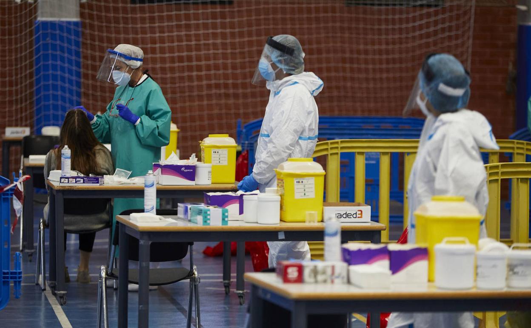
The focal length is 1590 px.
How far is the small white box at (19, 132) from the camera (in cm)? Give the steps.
Opposite edges: (4, 132), (30, 132)
Actual size ≈ 30.2 cm
Size in pixels = 30 − 4 = 26 px
Depth = focal length × actual size / size in pixels = 1590 × 30.2 / 26 = 1846.8 cm
